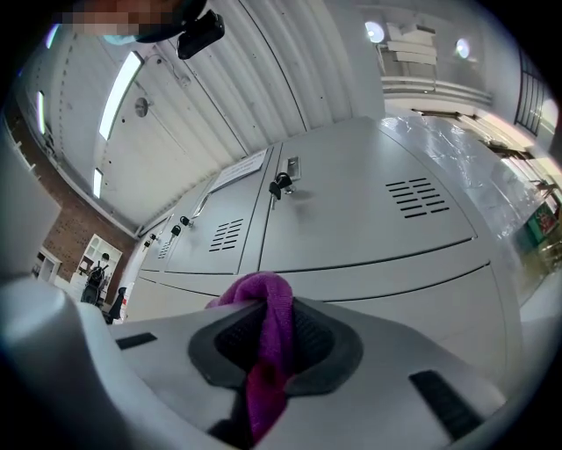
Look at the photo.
**Question:** Length of the straight line joining point 389,199 and the purple cloth at 268,337, in m?
**Answer:** 0.184 meters or so.

**Question:** Length of the straight line joining point 332,214 and point 254,280, in m?
**Answer:** 0.115 meters or so.

**Question:** Length of the straight line joining point 300,210 and point 289,228, in m?
**Answer:** 0.031 meters or so.

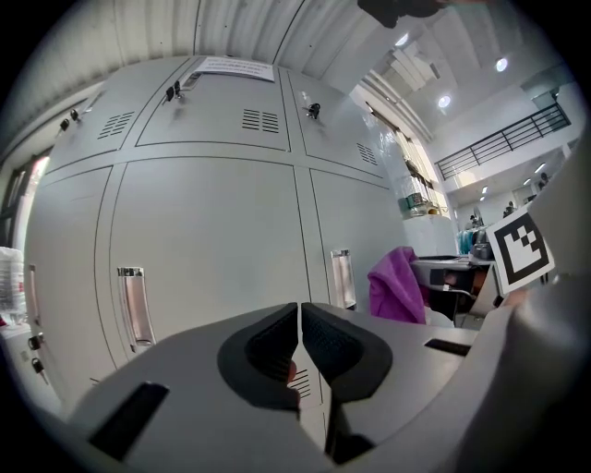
**Question:** Length of the straight line joining the cloth at 396,286 and point 193,169, in m?
**Answer:** 0.290 meters or so.

**Question:** Length of the straight line joining point 266,304 and point 242,273, in m?
**Answer:** 0.048 meters or so.

**Question:** Length of the straight line joining point 410,136 and point 416,214, in m?
**Answer:** 5.987 meters or so.

